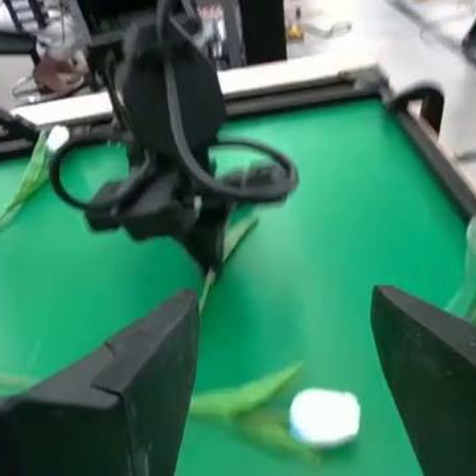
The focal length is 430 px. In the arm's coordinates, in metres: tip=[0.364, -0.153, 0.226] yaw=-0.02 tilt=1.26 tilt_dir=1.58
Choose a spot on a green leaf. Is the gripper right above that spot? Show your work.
Green leaf: pixel (222, 403)
Spot straight below the gripper: below the picture
Offset right in the picture ≈ -0.041 m
Offset up in the picture ≈ 0.090 m
Picture right, in the arm's axes = (cos(yaw), sin(yaw)) = (cos(-0.02), sin(-0.02)) = (1.000, -0.020)
Picture up, in the arm's axes = (-sin(yaw), cos(yaw)) = (0.020, 1.000)
Move = offset right × picture right + offset up × picture up = -0.041 × (1.000, -0.020) + 0.090 × (0.020, 1.000) = (-0.039, 0.091) m
Goal = tip + move = (0.364, -0.153) + (-0.039, 0.091) = (0.325, -0.062) m
Length of the move = √((-0.039)² + 0.091²) = 0.099 m
Lined up (within 0.02 m)? 0.099 ≥ 0.02, so no
